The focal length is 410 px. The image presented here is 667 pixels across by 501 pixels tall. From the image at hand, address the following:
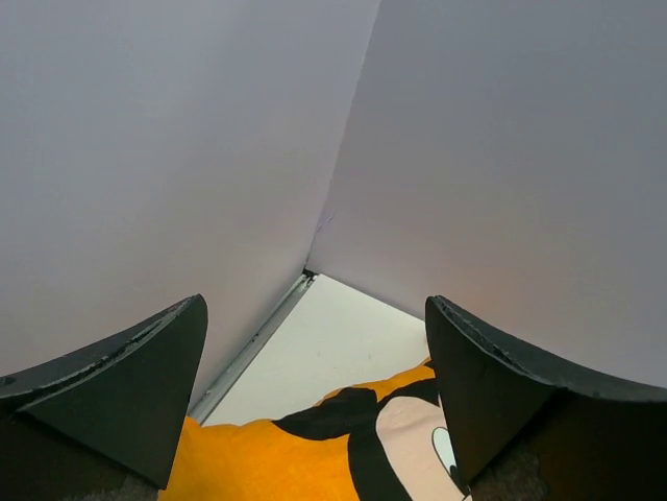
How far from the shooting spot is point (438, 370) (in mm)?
136

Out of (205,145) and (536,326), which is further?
(536,326)

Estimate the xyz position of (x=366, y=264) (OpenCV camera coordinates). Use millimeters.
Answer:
(83, 22, 975)

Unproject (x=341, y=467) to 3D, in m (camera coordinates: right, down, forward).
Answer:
(0.010, 0.216, 0.417)

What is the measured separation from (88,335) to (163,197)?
0.456 feet

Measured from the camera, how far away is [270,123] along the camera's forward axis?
1.715 feet

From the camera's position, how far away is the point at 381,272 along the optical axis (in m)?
0.97

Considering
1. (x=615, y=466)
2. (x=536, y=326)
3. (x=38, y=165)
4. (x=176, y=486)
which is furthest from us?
(x=536, y=326)

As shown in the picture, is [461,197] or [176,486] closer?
[176,486]

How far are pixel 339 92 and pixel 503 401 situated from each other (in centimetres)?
70.5

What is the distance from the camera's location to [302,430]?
453 millimetres

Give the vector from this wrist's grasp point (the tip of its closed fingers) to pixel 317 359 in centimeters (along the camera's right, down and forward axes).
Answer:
(-2.2, 18.4, 64.4)

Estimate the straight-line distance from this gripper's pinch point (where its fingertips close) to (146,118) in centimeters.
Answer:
24.7

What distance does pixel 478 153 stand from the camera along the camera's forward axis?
766 mm

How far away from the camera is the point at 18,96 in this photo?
0.22m

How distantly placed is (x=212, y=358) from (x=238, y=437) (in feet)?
0.88

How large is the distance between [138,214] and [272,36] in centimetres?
24.0

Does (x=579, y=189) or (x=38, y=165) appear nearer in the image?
(x=38, y=165)

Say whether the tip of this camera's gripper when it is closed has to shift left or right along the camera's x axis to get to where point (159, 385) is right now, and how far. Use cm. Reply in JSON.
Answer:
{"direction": "left", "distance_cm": 4.1}

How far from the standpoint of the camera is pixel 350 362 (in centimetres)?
80.6

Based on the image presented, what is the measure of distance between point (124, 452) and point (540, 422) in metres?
0.09

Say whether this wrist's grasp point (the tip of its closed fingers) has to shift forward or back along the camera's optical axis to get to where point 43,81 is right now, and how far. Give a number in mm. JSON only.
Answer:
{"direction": "forward", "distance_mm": 77}

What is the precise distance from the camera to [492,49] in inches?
26.65

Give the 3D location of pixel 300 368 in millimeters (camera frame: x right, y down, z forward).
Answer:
(-57, 211, 764)

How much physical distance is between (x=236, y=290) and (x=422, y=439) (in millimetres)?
352

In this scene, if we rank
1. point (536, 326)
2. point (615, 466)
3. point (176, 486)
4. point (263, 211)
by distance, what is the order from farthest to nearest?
1. point (536, 326)
2. point (263, 211)
3. point (176, 486)
4. point (615, 466)

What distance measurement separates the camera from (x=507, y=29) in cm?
65.7
